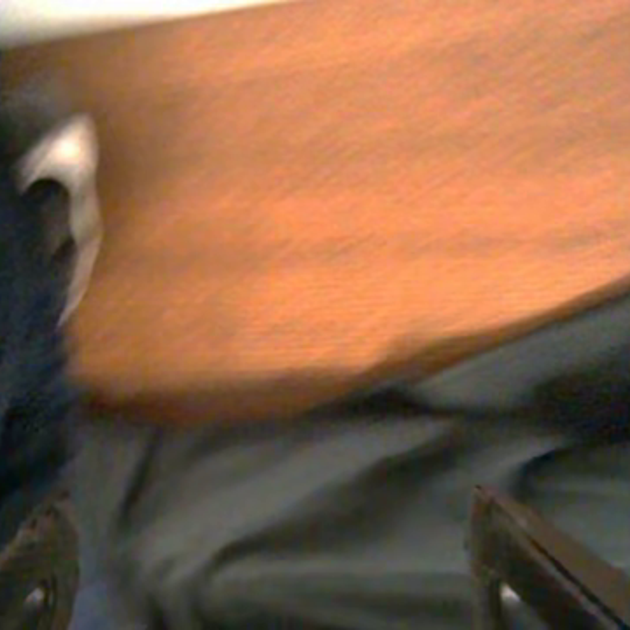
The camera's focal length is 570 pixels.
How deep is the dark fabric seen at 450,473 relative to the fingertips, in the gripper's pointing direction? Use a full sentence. Counting only the direction the gripper points, the dark fabric seen at 450,473 is ahead of the jaw tips by 3.5 inches.
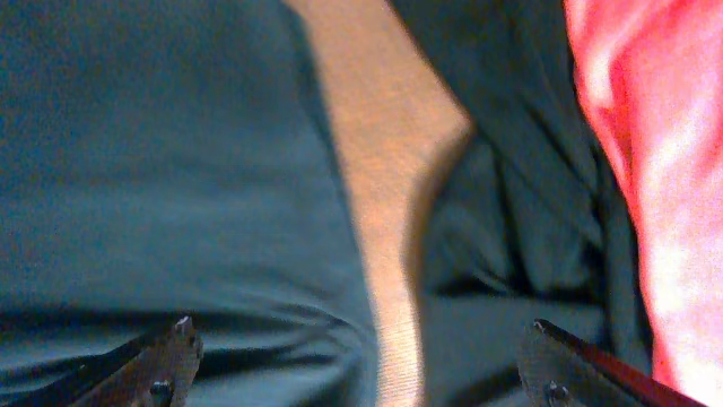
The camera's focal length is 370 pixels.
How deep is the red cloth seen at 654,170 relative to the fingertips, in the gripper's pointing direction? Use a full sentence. Counting only the direction the gripper points, the red cloth seen at 654,170 is ahead of the jaw tips by 4.0 inches.
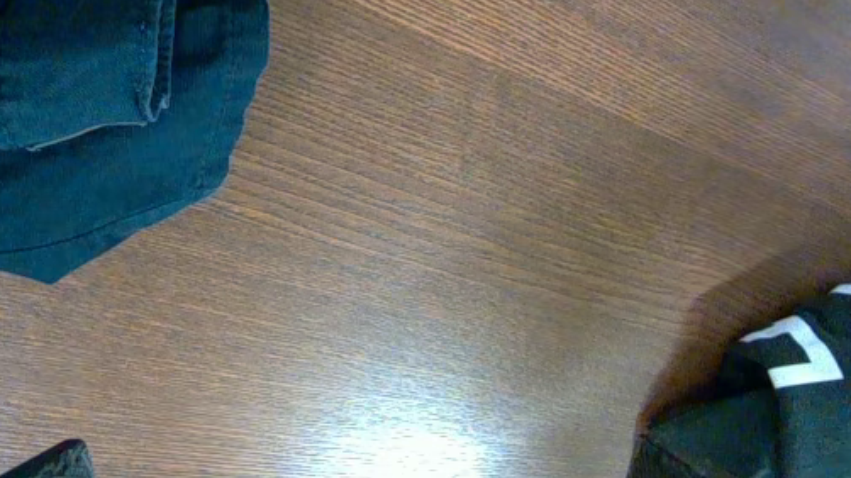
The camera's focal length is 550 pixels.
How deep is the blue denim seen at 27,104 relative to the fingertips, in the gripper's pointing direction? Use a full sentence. Counting only the direction the gripper points, the blue denim seen at 27,104 is ahead of the jaw tips by 2.2 inches.
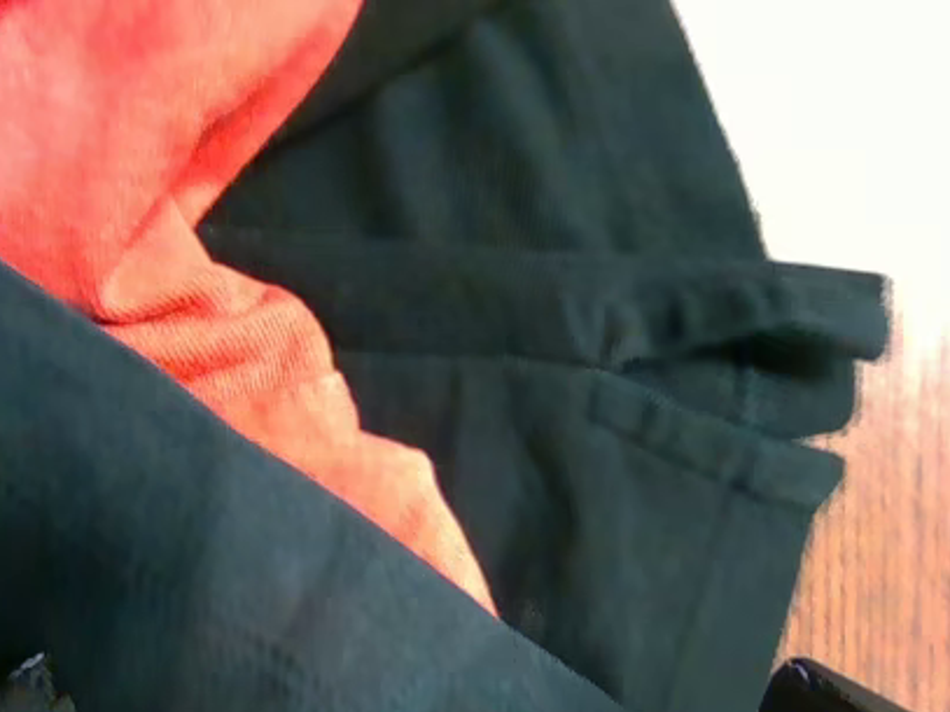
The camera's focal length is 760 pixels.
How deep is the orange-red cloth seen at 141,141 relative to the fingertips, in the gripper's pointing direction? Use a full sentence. Counting only the direction the gripper points, the orange-red cloth seen at 141,141 is ahead of the jaw tips by 1.2 inches.
